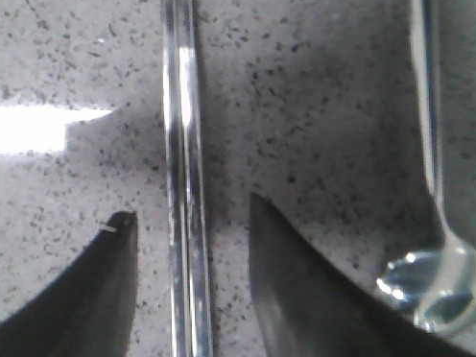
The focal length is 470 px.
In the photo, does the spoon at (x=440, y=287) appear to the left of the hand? no
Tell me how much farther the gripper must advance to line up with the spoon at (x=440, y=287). around 1.1 inches
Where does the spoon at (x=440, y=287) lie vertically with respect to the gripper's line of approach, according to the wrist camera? 1.4 inches down
